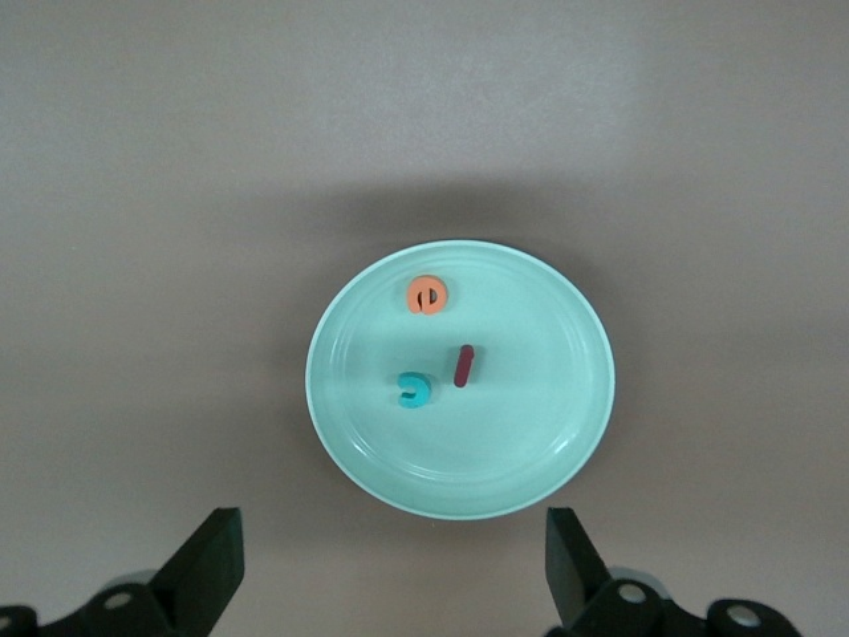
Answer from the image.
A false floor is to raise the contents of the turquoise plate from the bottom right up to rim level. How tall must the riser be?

0.9 inches

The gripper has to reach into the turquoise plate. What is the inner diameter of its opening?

7.4 inches

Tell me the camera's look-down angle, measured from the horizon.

72°

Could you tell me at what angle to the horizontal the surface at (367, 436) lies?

26°

